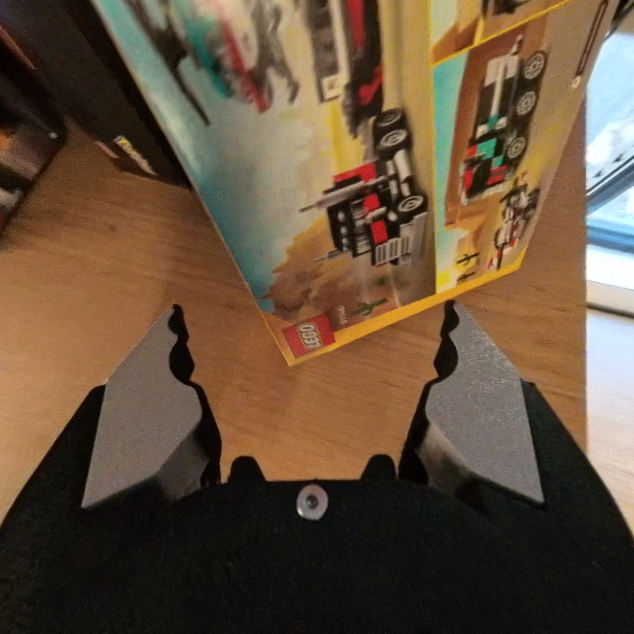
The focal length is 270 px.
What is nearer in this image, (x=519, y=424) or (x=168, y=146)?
(x=519, y=424)

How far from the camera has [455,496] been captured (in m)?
0.062

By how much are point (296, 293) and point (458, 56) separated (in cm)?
11.9

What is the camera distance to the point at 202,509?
49 millimetres

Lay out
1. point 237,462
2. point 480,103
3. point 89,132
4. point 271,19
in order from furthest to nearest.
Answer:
1. point 89,132
2. point 480,103
3. point 271,19
4. point 237,462

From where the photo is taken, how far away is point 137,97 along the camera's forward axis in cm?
18.3

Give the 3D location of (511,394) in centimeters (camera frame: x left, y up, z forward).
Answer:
(-5.6, -2.2, 7.6)

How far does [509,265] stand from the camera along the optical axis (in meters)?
0.198

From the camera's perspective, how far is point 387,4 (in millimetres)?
87

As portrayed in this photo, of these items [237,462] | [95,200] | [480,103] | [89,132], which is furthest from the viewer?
[95,200]

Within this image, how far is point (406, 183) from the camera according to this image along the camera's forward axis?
0.129m

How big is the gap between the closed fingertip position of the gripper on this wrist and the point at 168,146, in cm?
18.7

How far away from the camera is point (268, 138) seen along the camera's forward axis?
100 mm

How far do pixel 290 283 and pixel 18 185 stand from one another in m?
0.305

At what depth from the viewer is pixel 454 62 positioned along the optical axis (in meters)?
0.103

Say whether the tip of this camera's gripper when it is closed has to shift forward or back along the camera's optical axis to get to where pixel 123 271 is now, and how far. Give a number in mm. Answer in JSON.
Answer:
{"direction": "forward", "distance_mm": 84}

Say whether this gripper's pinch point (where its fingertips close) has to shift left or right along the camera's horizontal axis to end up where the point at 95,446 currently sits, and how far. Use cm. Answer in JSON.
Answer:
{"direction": "left", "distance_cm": 5.1}

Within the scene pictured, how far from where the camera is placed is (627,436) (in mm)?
710

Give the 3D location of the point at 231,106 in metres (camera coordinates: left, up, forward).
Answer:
(0.029, 0.072, 0.091)

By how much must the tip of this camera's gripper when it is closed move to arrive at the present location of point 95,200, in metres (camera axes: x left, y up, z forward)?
(0.213, 0.100, 0.105)

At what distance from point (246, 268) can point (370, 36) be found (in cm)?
9.8

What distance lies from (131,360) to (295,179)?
0.305ft

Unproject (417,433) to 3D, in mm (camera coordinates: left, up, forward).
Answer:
(-28, -33, 74)

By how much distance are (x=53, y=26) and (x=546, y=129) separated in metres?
0.266

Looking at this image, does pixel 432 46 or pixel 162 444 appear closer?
pixel 162 444

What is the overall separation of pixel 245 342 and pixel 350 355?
86 mm

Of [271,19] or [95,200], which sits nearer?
[271,19]
